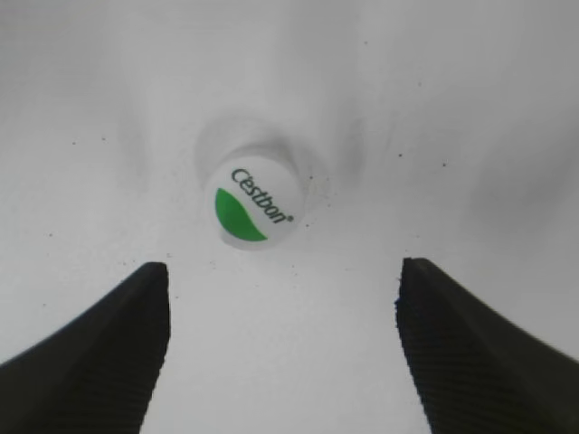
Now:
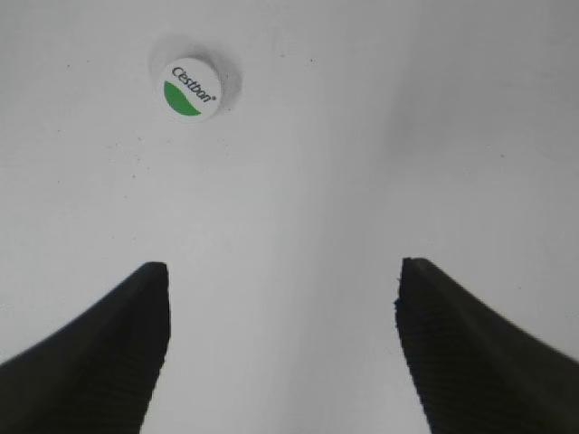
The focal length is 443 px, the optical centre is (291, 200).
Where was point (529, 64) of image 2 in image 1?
out of view
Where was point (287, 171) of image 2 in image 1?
[383, 317]
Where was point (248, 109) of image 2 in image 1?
[336, 227]
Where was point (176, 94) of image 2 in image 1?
[235, 211]
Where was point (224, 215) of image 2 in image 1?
[282, 369]
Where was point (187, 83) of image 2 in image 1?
[253, 194]
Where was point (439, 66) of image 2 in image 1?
out of view
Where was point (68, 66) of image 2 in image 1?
[71, 148]
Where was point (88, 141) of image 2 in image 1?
[94, 255]
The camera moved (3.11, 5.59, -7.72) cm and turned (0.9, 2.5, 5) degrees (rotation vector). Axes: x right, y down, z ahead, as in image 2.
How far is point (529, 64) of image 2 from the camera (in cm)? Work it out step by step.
In image 1: out of view, so can't triangulate
Depth by eye: about 22.7 cm
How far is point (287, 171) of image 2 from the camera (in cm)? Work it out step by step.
In image 1: (383, 317)
Lens distortion: small
Corrected for the turn = (383, 317) rotated by (-0.9, -2.5, -5) degrees = (373, 316)
Parallax in y = 316 - 171 = 145 px
Pixels from centre = 316 - 200 = 116 px
Depth = (focal length * move down - pixels from centre * move ahead) / parallax = (443 * 5.59 - 116 * (-7.72)) / 145 = (2476.37 - (-895.52)) / 145 = 3371.89 / 145 = 23.3 cm
